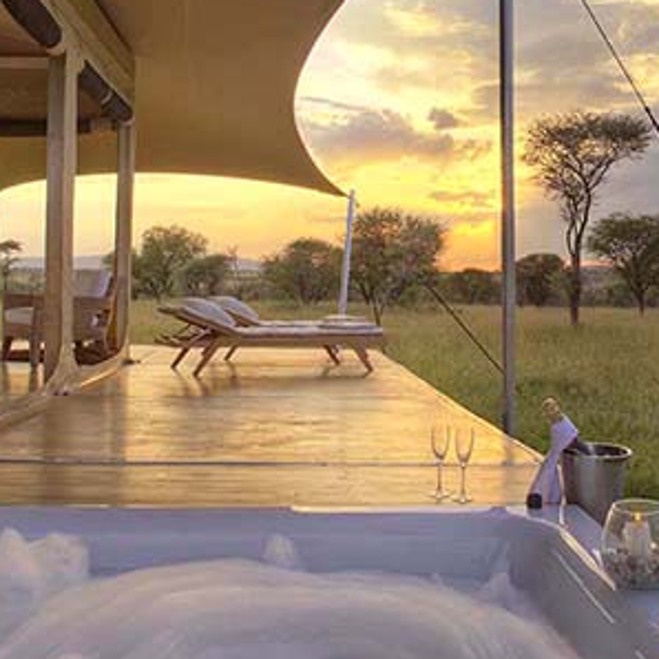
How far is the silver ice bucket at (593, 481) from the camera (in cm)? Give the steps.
Opposite edges: (599, 442), (599, 524)
Physical span ~ 18.9 cm
Apparent span = 524 - 442 = 82 px
Focal length ~ 890 px
Depth = focal length * physical span / apparent span = 890 * 18.9 / 82 = 205.1 cm
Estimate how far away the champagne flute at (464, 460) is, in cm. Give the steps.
Opposite edges: (469, 428), (466, 503)
Physical span ~ 19.2 cm
Apparent span = sqrt((469 - 466)**2 + (503 - 428)**2) = 75 px
Depth = focal length * physical span / apparent span = 890 * 19.2 / 75 = 227.8 cm
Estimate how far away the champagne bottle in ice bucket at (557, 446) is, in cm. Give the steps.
Opposite edges: (559, 404), (543, 505)
Physical span ~ 24.5 cm
Apparent span = sqrt((559 - 543)**2 + (505 - 404)**2) = 102 px
Depth = focal length * physical span / apparent span = 890 * 24.5 / 102 = 213.8 cm
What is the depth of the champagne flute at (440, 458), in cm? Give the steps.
Opposite edges: (440, 425), (440, 502)
Physical span ~ 19.7 cm
Apparent span = 502 - 425 = 77 px
Depth = focal length * physical span / apparent span = 890 * 19.7 / 77 = 227.7 cm
